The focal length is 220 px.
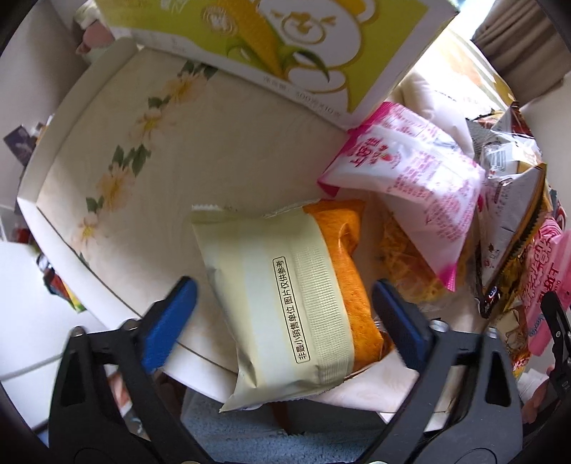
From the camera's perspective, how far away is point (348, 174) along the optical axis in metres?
0.116

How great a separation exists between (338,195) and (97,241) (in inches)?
6.70

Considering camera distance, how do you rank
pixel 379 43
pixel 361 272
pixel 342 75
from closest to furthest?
pixel 379 43 → pixel 342 75 → pixel 361 272

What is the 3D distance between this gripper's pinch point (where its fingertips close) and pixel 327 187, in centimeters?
6.0

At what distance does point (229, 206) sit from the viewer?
5.04 inches

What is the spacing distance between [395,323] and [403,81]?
7.93 inches

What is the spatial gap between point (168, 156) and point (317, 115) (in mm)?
106

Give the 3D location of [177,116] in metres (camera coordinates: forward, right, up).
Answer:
(0.135, -0.078, 0.074)

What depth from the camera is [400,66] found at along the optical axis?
80 mm

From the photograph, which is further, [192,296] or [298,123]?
[298,123]

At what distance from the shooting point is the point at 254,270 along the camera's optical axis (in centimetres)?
8.5

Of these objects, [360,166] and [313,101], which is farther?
[313,101]

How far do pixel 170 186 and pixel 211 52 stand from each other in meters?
0.112

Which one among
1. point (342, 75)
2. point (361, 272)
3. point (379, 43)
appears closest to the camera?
point (379, 43)

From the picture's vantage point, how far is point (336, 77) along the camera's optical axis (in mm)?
111

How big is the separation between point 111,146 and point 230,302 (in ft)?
0.501

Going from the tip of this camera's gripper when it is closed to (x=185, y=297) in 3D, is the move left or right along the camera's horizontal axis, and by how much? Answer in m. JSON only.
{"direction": "left", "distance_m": 0.045}

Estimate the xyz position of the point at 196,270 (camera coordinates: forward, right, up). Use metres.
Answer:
(0.120, -0.052, -0.031)

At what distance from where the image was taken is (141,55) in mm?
139

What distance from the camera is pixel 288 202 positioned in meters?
0.131

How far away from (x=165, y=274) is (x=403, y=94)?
0.236m

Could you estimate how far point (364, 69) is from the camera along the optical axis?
9.4cm

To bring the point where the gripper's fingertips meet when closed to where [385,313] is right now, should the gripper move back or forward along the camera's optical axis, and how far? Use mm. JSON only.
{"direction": "back", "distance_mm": 42}

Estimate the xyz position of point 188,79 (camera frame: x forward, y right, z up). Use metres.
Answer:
(0.140, -0.078, 0.113)

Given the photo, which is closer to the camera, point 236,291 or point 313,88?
point 236,291

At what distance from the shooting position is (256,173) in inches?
5.22

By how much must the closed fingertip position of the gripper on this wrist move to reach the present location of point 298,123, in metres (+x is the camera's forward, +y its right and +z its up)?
(0.009, 0.009, 0.099)
